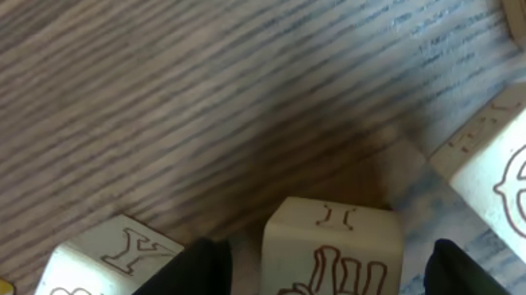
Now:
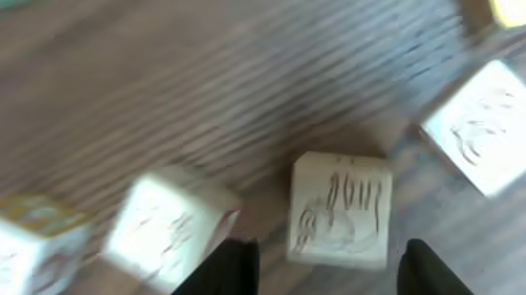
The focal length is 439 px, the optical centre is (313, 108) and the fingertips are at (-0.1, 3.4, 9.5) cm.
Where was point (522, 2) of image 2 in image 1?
out of view
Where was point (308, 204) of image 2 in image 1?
[282, 290]
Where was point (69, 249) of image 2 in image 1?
out of view
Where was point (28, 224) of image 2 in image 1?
out of view
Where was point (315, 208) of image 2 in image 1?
out of view
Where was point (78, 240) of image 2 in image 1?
out of view
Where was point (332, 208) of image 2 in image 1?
out of view
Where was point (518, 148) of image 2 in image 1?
out of view
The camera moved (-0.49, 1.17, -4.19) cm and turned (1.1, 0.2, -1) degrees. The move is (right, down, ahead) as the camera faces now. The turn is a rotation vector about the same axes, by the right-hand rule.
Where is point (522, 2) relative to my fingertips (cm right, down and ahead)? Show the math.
In image 1: out of view, so can't triangulate
Depth by eye ≈ 12.7 cm
Right of the camera = (x - centre x) · depth / focal length = (522 - 313) · 12.7 / 439 = 6.0 cm
Down from the camera = (y - centre y) · depth / focal length = (2 - 108) · 12.7 / 439 = -3.1 cm
From the fingertips = (right, down, depth) - fingertips = (6.0, -3.1, 12.7) - (-0.1, 3.4, 9.5) = (6.1, -6.5, 3.2) cm
Between the fingers? no
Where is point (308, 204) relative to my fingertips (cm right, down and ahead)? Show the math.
In image 1: (282, 290)
Lens distortion: small
Without the rotation = (282, 290) rotated by (-1.1, -0.2, 1) degrees = (277, 299)
Parallax in y = 299 - 204 = 95 px
Pixels from centre = 299 - 108 = 191 px
Depth = (focal length · move down - pixels from centre · move ahead) / parallax = (439 · 1.17 - 191 · (-4.19)) / 95 = (513.63 - (-800.29)) / 95 = 1313.92 / 95 = 13.8 cm
Right of the camera = (x - centre x) · depth / focal length = (308 - 313) · 13.8 / 439 = -0.2 cm
Down from the camera = (y - centre y) · depth / focal length = (204 - 108) · 13.8 / 439 = 3.0 cm
From the fingertips = (right, down, depth) - fingertips = (-0.2, 3.0, 13.8) - (-0.1, 3.4, 9.5) = (-0.1, -0.4, 4.3) cm
Between the fingers? no
